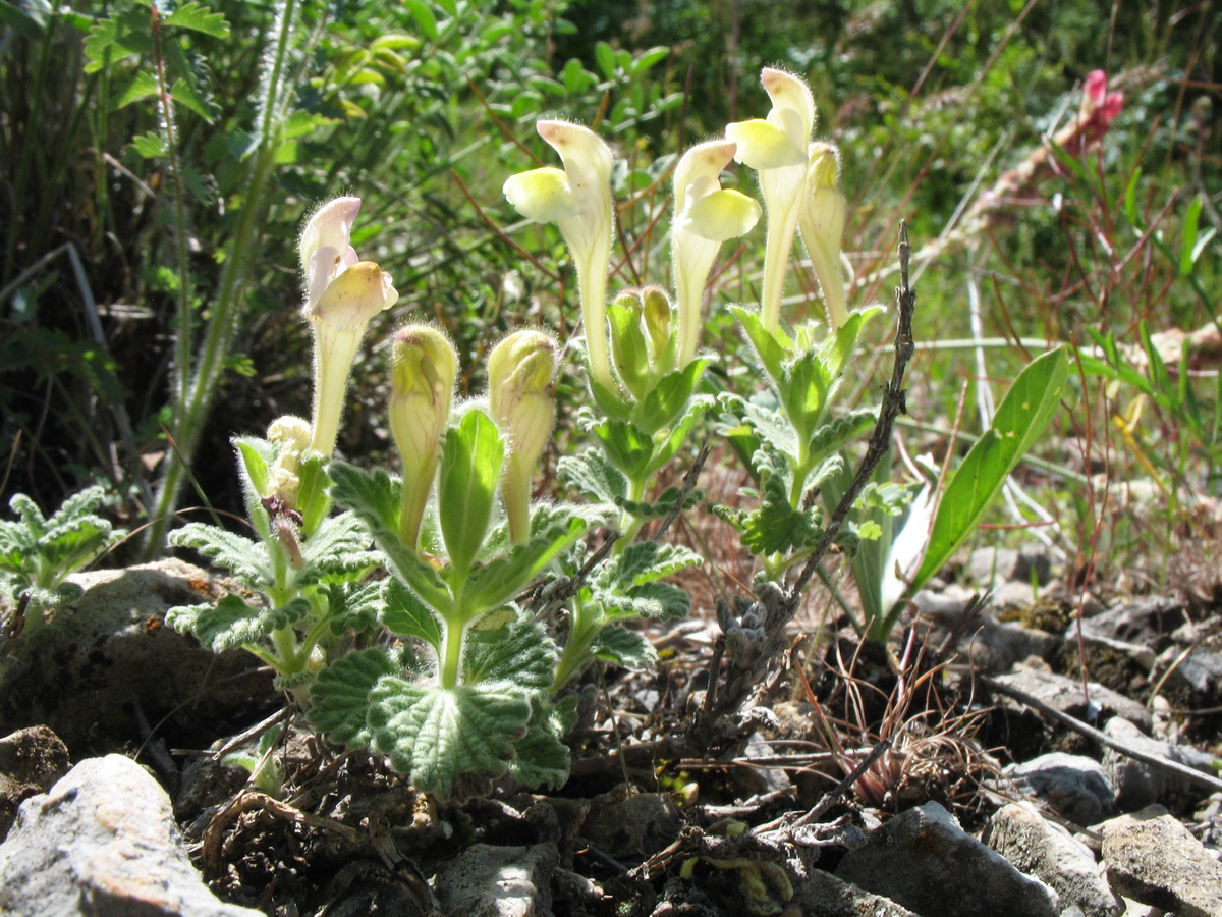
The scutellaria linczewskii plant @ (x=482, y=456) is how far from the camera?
Estimated at 17.7 cm.

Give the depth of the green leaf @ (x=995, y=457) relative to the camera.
Depth: 26.4 cm.

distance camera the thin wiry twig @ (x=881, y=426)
Roughly 19.0 cm from the viewpoint.

